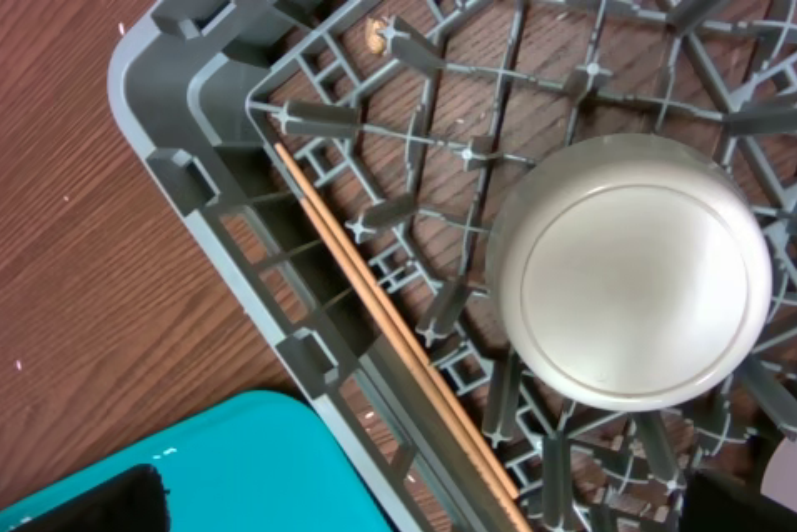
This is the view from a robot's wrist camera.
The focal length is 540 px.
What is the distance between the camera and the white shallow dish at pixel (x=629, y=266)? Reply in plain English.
The estimated depth of the white shallow dish at pixel (x=629, y=266) from the camera is 19.8 centimeters.

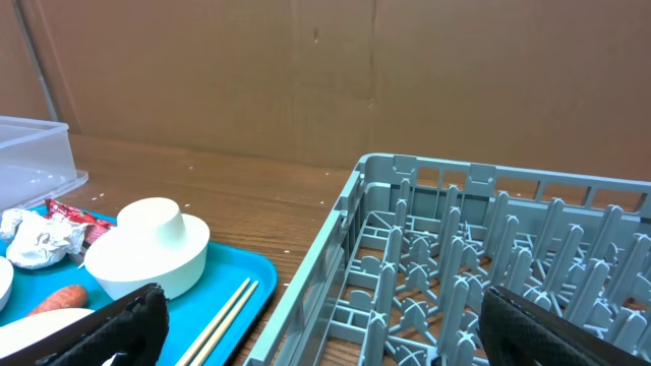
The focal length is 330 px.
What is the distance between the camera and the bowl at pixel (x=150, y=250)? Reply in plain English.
The estimated depth of the bowl at pixel (x=150, y=250) from the camera is 32.1 centimeters.

